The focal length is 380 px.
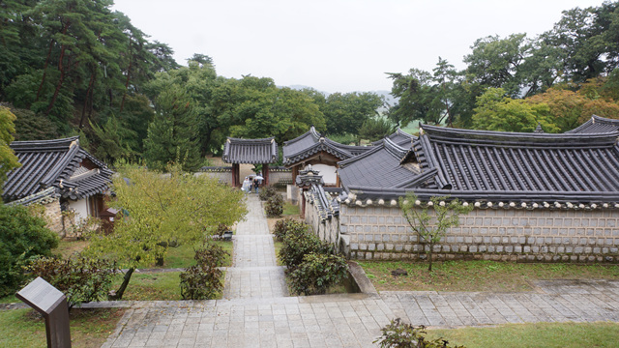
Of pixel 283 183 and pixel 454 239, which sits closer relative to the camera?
pixel 454 239

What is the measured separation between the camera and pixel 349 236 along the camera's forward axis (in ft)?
32.1

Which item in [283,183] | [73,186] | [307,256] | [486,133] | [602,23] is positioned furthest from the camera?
[602,23]

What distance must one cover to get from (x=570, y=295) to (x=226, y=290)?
821 cm

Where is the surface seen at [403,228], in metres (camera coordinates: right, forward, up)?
(2.43, 9.72, -1.41)

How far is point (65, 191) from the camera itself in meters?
14.8

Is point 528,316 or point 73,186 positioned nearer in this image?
point 528,316

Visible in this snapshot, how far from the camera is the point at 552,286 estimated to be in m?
8.79

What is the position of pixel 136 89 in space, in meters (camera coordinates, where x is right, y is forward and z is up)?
(-20.17, 44.03, 9.89)

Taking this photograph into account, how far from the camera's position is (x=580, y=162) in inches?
445

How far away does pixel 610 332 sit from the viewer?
668 cm

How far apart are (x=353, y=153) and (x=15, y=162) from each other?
64.8ft

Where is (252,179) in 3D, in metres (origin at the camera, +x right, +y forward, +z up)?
(-4.62, 30.80, -0.43)

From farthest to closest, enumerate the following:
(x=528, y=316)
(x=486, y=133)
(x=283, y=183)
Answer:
(x=283, y=183), (x=486, y=133), (x=528, y=316)

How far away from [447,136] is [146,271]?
1013cm

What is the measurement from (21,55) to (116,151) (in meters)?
11.2

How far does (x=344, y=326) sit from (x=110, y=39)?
39287 millimetres

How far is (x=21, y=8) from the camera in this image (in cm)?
3036

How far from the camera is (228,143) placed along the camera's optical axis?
102 ft

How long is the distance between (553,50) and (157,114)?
1489 inches

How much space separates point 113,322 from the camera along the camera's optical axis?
7031 mm

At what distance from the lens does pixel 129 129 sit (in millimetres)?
39125
